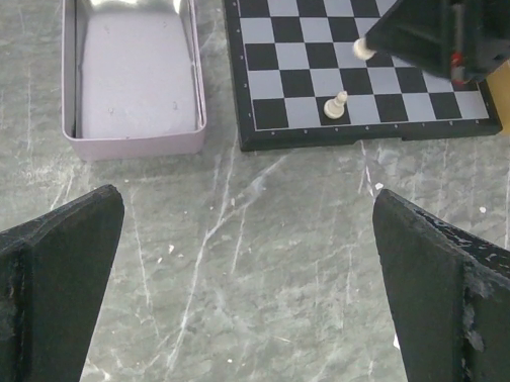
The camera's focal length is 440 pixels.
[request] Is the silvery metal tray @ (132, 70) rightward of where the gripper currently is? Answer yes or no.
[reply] no
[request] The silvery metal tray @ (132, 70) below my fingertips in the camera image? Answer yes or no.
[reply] no
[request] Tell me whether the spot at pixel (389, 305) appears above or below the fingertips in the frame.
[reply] below
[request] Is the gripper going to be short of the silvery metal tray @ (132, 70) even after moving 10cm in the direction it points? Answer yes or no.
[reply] yes
